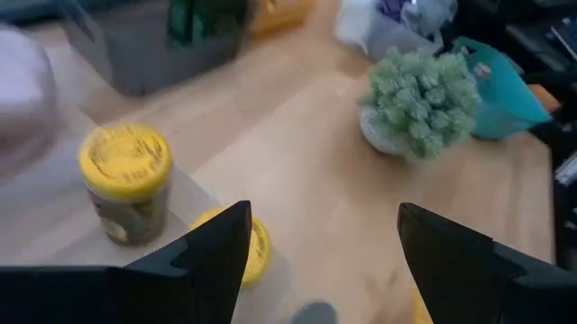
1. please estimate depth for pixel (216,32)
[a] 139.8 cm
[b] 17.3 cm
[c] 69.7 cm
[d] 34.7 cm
d
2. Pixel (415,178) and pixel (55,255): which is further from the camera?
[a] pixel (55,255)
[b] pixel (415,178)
b
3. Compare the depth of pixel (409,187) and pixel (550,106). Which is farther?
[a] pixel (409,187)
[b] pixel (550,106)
b
